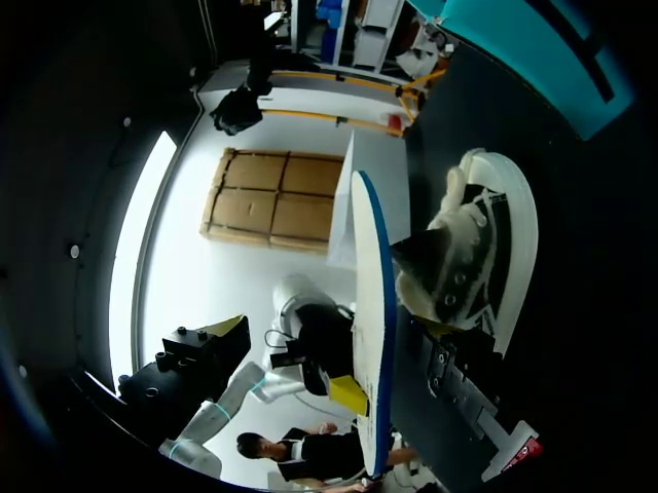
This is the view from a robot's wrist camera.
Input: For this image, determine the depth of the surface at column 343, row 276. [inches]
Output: About 63.2 inches.
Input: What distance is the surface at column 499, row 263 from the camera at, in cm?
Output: About 13.8 centimeters.
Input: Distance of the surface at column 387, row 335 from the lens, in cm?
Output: About 9.6 centimeters.
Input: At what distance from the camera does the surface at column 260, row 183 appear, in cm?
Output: About 161.3 centimeters.
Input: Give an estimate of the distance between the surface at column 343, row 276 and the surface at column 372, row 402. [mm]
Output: About 1510 millimeters.
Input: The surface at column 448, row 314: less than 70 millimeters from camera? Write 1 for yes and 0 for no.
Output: 0
